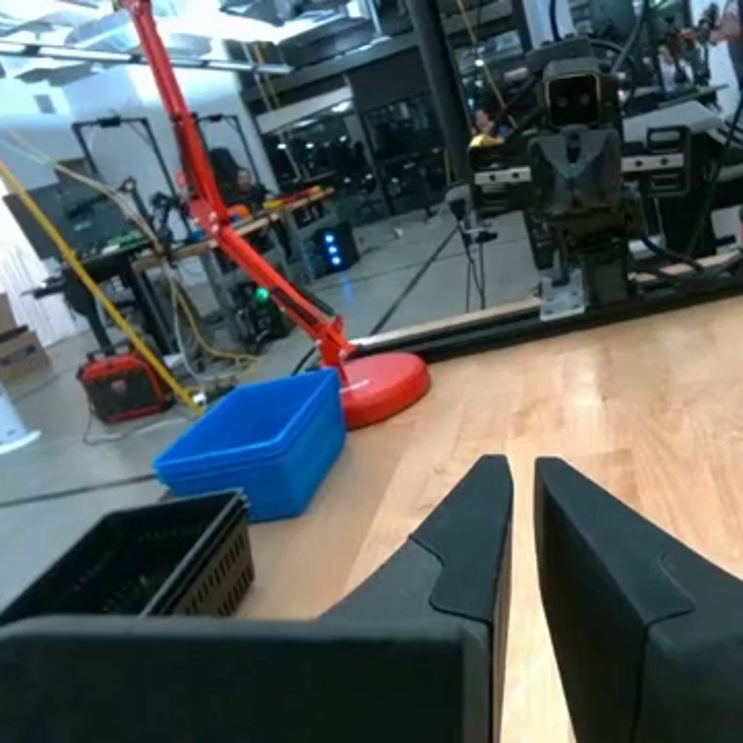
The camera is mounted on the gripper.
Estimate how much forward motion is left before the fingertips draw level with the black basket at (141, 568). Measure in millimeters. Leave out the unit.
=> 294
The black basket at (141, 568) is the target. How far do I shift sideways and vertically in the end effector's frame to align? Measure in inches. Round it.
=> left by 9; down by 9
